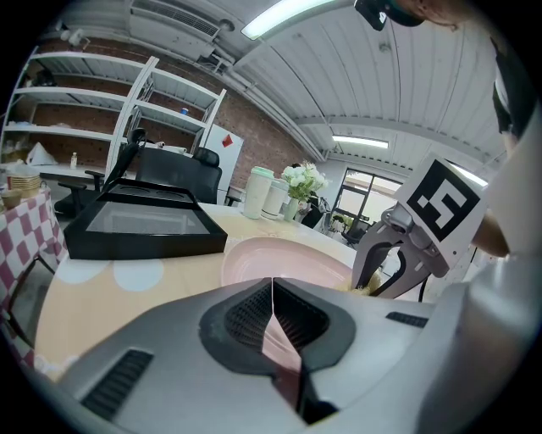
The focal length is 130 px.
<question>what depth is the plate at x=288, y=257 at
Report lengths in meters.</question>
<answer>About 0.25 m from the camera.</answer>
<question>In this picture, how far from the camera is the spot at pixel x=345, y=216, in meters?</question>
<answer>3.75 m or so.</answer>
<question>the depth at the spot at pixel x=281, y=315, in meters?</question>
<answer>About 0.09 m.</answer>
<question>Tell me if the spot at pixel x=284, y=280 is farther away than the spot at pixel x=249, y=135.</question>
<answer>No</answer>
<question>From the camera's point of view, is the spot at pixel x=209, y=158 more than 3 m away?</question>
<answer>No</answer>
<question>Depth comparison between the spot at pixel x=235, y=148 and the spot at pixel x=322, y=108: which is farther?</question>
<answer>The farther one is the spot at pixel x=322, y=108.</answer>
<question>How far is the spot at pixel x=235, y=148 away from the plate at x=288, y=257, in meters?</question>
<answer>I get 1.90 m.</answer>
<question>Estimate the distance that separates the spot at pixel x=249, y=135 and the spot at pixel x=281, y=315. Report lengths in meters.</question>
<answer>They're about 2.92 m apart.</answer>
